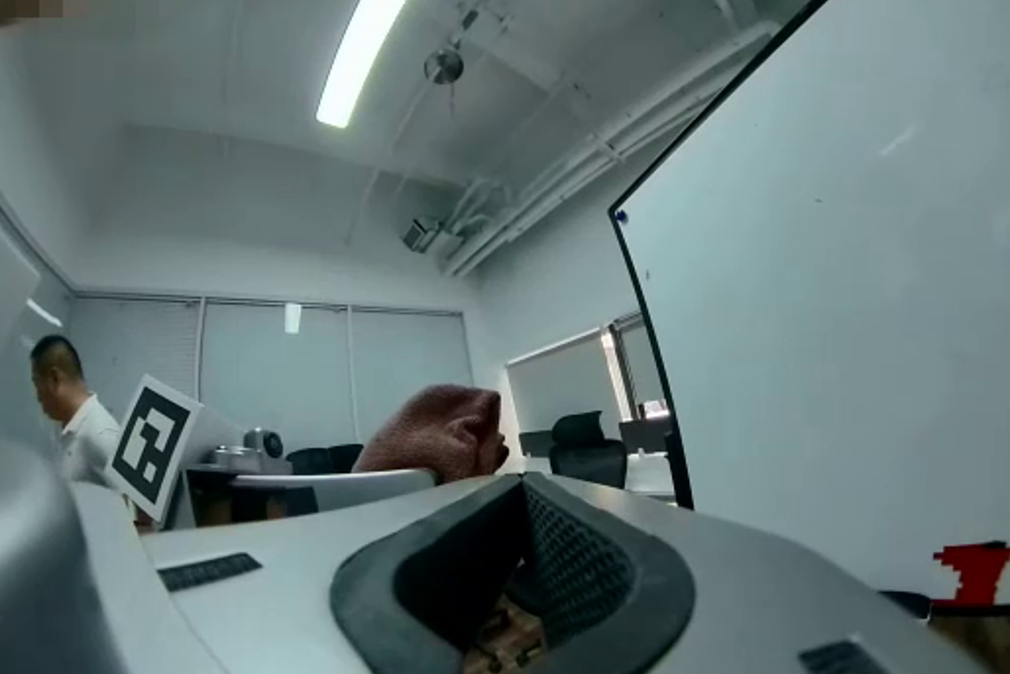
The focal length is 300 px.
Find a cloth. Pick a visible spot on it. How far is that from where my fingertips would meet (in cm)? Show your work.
Where the fingertips would meet: at (507, 465), depth: about 10.7 cm
Cloth: at (435, 429), depth: about 17.4 cm
Forward = object depth - fingertip depth = 17.4 - 10.7 = 6.7 cm
Right of the fingertips: about -4.9 cm
Down from the fingertips: about 1.1 cm
Total distance = sqrt(forward^2 + right^2 + down^2) = sqrt(6.7^2 + (-4.9)^2 + 1.1^2) = 8.4 cm
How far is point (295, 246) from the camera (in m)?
2.12
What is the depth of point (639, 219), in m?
0.65
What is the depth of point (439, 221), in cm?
308.2
